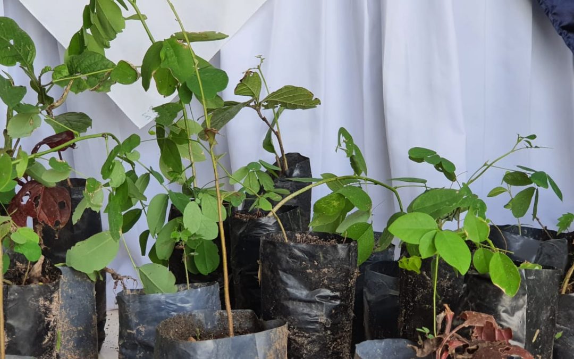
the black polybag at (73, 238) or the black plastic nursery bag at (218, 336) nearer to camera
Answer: The black plastic nursery bag, by the look of it.
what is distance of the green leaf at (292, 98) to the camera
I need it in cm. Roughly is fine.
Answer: The camera is 85 cm from the green leaf at (292, 98).
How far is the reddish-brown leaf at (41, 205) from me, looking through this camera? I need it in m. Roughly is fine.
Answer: Close to 0.73 m.
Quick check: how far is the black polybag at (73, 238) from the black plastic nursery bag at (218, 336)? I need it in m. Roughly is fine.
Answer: Looks like 0.31 m.
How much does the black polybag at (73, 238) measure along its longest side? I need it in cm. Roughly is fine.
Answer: It's 18 cm long.
